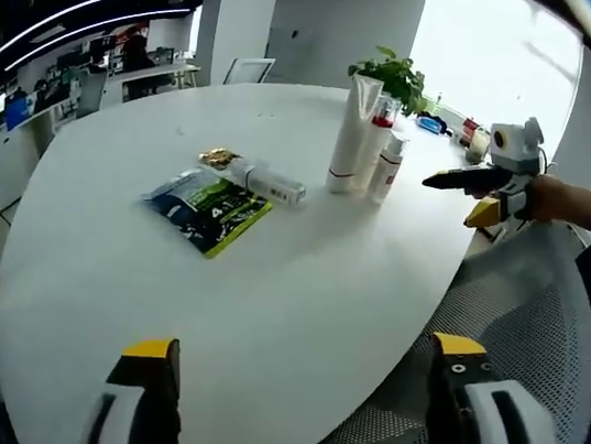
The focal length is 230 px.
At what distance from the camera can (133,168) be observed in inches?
13.49

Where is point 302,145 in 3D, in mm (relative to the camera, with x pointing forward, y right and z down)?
(493, 14, -167)

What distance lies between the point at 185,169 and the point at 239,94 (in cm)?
63.5

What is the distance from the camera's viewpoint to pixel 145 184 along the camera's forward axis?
31.3 centimetres

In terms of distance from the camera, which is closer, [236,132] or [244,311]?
[244,311]

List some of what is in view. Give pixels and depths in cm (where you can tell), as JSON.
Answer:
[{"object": "big white round counter", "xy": [274, 257], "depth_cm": 25.5}, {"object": "grey mesh chair", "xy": [505, 301]}]

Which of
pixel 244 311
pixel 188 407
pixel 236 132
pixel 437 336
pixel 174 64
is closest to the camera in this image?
pixel 437 336

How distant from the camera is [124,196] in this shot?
0.284 m

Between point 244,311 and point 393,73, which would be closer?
point 244,311

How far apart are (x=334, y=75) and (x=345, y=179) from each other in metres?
2.889

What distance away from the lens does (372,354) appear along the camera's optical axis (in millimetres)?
184

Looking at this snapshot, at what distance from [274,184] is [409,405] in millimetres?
307

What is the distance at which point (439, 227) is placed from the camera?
1.173ft

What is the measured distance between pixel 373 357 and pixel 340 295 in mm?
74

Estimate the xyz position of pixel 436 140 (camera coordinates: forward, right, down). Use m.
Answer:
(0.901, 0.657, -0.393)

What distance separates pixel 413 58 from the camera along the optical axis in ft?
5.927

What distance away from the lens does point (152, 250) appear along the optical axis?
228 mm

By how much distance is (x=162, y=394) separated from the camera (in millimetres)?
54
